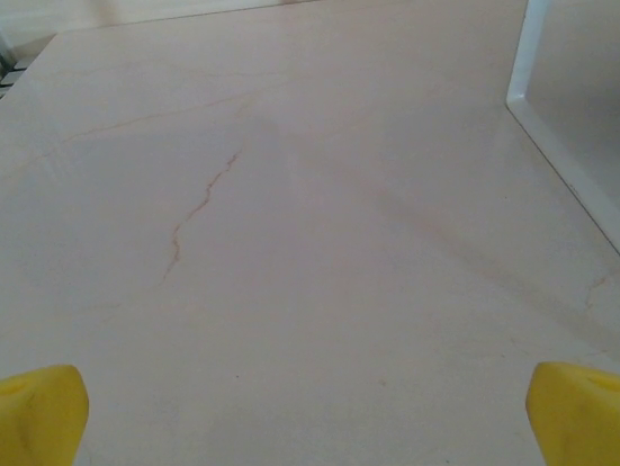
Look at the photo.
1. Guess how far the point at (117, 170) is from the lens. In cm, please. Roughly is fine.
26
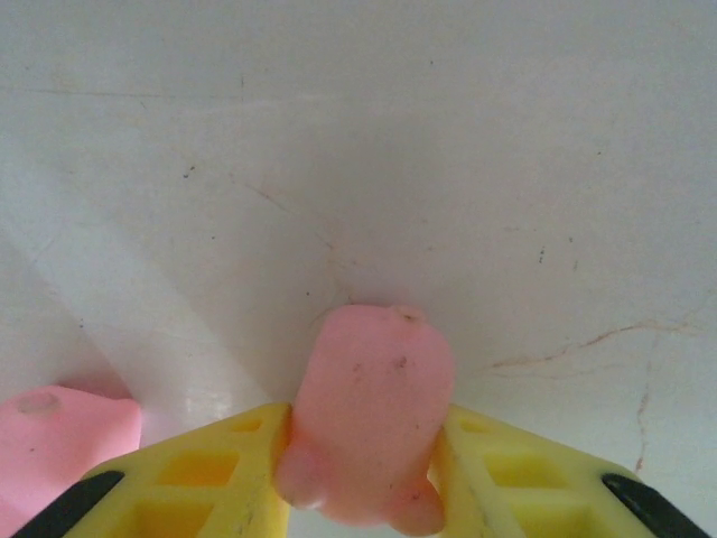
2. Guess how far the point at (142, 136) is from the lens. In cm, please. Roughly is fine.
9
